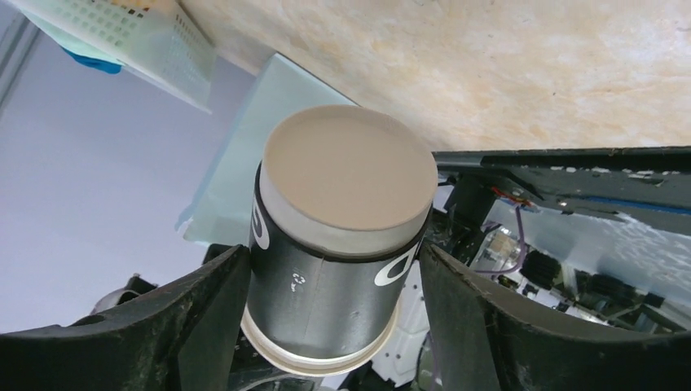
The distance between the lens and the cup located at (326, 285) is 0.121 meters.
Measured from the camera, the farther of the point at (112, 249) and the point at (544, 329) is the point at (112, 249).
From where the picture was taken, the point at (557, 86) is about 0.218 meters away.
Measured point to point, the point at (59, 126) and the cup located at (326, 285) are 0.798 meters apart.
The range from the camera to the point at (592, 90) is 0.205 meters.
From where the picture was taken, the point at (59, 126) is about 0.675 meters away.
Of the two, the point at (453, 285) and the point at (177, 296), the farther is the point at (453, 285).
